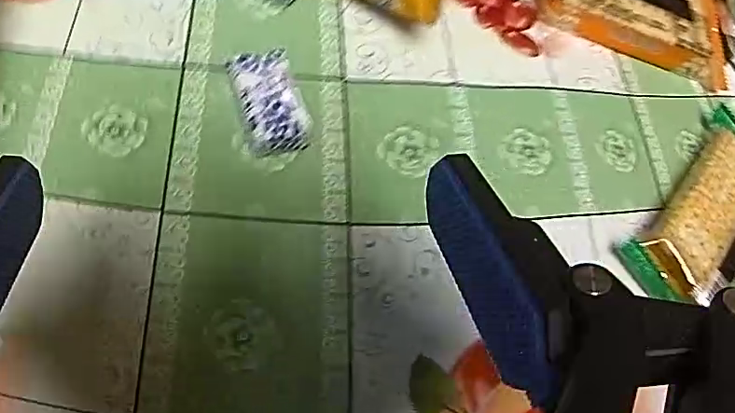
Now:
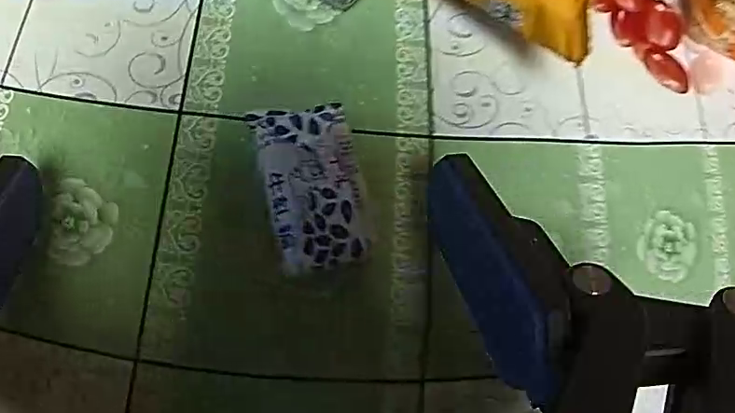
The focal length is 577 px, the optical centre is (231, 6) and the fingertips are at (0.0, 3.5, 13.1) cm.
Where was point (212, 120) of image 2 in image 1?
[204, 69]
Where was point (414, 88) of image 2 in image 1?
[332, 51]
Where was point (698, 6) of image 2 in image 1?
out of view
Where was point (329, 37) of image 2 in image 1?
[277, 22]
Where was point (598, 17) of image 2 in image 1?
[461, 8]
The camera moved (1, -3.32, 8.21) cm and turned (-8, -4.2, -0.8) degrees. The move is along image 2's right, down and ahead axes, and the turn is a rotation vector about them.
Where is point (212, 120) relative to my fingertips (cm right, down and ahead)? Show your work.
Match in image 1: (204, 69)
Lens distortion: small
With the camera's turn undone = (204, 69) rotated by (8, 4.2, 0.8) degrees = (246, -12)
Shift in y = -12 − 120 = -132 px
Pixels from centre = -12 − 6 = -18 px
Depth = (focal length × move down − pixels from centre × move ahead) ÷ shift = (577 × (-3.32) − (-18) × 8.21) ÷ (-132) = (-1915.64 − (-147.78)) ÷ (-132) = -1767.86 ÷ (-132) = 13.4 cm
Right of the camera = (x − centre x) × depth ÷ focal length = (212 − 231) × 13.4 ÷ 577 = -0.4 cm
Down from the camera = (y − centre y) × depth ÷ focal length = (120 − 6) × 13.4 ÷ 577 = 2.6 cm
Offset = (right, down, depth) − fingertips = (-0.4, 2.6, 13.4) − (0.0, 3.5, 13.1) = (-0.4, -0.9, 0.3) cm
Between the fingers? maybe
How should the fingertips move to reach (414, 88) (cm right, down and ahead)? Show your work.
Match in image 1: (332, 51)
Lens distortion: small
With the camera's turn undone = (332, 51) rotated by (8, 4.2, 0.8) degrees = (376, -28)
Shift in y = -28 − 88 = -116 px
Pixels from centre = -28 − 6 = -34 px
Depth = (focal length × move down − pixels from centre × move ahead) ÷ shift = (577 × (-3.32) − (-34) × 8.21) ÷ (-116) = (-1915.64 − (-279.14)) ÷ (-116) = -1636.5 ÷ (-116) = 14.1 cm
Right of the camera ≈ 4.7 cm
Down from the camera ≈ 2.1 cm
Offset = (right, down, depth) − fingertips = (4.7, 2.1, 14.1) − (0.0, 3.5, 13.1) = (4.7, -1.4, 1.0) cm
Between the fingers? maybe
